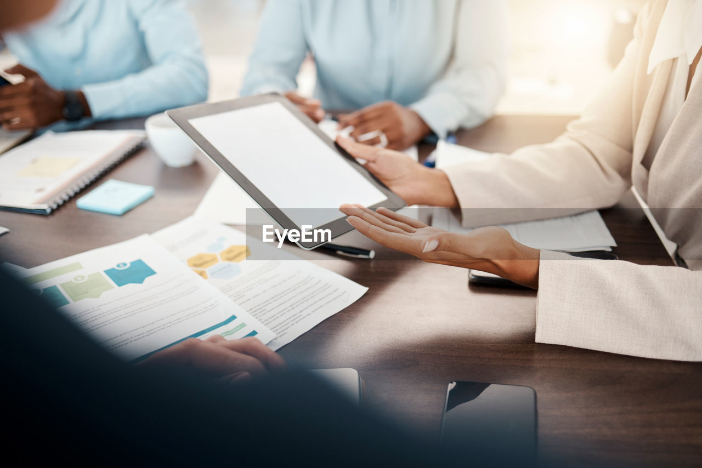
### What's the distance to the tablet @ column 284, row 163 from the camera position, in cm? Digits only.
58.7

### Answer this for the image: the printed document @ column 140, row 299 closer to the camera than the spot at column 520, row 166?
Yes.

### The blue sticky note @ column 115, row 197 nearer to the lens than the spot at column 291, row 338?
No.

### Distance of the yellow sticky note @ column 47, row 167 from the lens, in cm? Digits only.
76.3

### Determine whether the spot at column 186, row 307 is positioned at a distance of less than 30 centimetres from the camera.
No.

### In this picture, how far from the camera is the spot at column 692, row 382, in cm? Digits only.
44.1

